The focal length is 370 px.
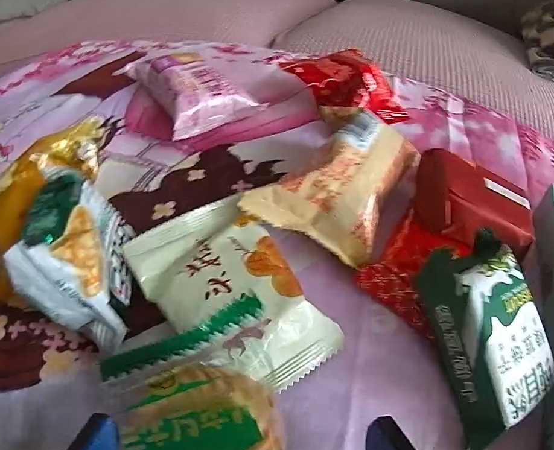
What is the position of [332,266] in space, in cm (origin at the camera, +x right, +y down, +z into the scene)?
(2.5, 1.8, 16.9)

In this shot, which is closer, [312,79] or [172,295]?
[172,295]

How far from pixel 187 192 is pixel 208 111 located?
6.0 cm

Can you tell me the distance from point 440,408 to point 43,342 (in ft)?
0.57

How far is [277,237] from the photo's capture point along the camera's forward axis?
7.08 inches

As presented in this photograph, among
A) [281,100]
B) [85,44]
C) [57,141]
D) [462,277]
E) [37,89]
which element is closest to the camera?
[462,277]

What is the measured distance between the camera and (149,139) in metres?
0.24

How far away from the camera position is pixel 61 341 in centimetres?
13.7

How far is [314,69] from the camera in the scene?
0.24 meters

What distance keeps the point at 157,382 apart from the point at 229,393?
0.03 metres

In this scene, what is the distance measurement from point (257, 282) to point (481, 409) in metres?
0.10

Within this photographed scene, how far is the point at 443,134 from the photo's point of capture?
0.864 ft

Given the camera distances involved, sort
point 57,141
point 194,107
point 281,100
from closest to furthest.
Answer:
1. point 57,141
2. point 194,107
3. point 281,100

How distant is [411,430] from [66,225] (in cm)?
15.1

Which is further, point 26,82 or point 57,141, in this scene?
point 26,82

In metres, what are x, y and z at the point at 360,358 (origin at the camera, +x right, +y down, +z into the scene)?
(0.034, 0.051, 0.138)

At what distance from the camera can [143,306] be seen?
0.497 feet

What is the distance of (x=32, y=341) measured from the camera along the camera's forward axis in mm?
135

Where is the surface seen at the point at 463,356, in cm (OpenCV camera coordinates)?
(7.1, 4.5, 12.0)

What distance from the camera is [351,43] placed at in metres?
0.41

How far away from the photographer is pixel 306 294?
0.519 ft

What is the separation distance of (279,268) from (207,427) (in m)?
0.07

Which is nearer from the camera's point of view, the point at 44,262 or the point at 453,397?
the point at 44,262
